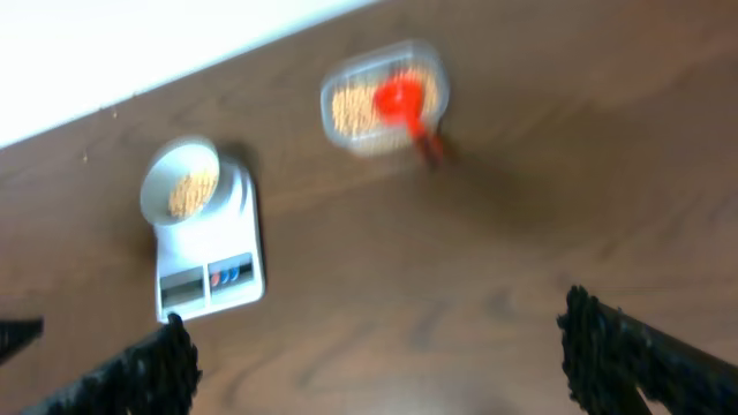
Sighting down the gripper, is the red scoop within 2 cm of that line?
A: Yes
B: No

B

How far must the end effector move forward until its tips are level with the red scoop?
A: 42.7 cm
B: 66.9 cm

A

